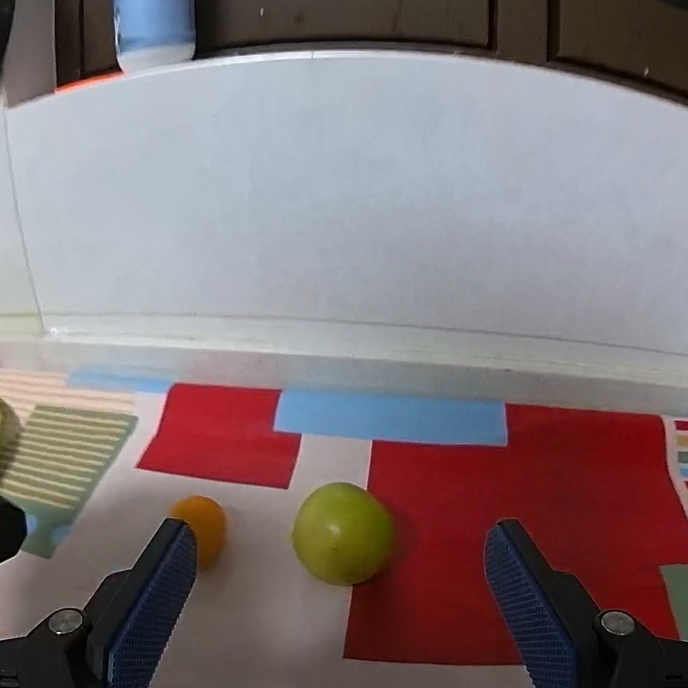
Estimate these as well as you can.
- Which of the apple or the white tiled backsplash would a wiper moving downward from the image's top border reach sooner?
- The white tiled backsplash
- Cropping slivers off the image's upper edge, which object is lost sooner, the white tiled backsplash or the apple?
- The white tiled backsplash
